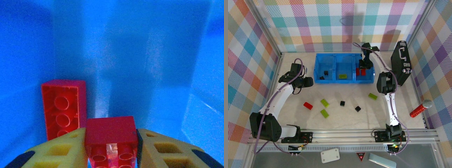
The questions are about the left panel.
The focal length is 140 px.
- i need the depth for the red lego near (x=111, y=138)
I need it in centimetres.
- about 8.0 cm
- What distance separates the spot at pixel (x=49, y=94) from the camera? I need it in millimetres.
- about 112 mm
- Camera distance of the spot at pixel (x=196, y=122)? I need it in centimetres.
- about 10.9 cm
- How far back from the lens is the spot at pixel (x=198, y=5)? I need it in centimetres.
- about 10.0 cm
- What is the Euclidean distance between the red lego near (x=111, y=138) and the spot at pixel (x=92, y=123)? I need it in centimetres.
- about 1.7 cm
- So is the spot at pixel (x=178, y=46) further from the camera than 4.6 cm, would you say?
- yes
